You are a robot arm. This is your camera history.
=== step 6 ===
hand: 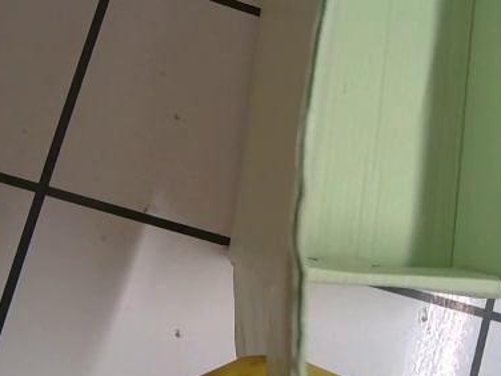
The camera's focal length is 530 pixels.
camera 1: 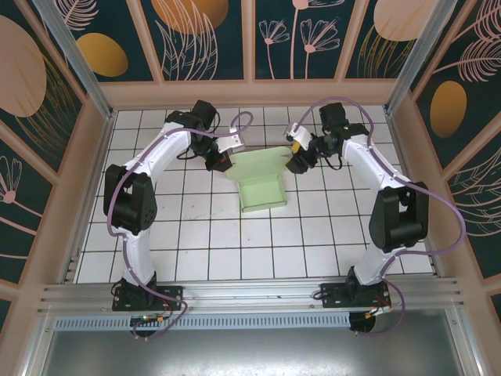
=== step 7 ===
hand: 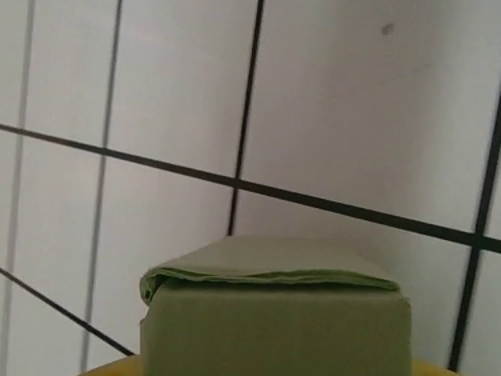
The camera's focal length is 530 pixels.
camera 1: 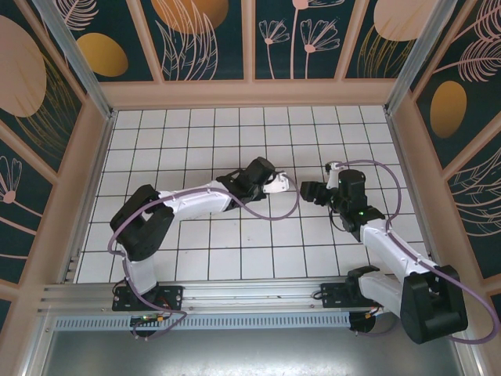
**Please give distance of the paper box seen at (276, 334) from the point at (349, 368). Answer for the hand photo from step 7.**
11 mm

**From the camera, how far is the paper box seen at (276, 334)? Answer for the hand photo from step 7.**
I'd estimate 71 mm.

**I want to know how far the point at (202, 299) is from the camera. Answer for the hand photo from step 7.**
That's 73 mm.

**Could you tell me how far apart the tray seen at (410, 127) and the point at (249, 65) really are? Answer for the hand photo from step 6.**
Estimated: 76 mm.

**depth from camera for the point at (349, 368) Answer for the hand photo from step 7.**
68 mm, roughly.

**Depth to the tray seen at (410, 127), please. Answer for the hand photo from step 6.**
I'd estimate 233 mm.

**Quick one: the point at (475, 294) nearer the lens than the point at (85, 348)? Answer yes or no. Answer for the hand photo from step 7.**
Yes

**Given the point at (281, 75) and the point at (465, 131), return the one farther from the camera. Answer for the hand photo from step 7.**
That would be the point at (281, 75).

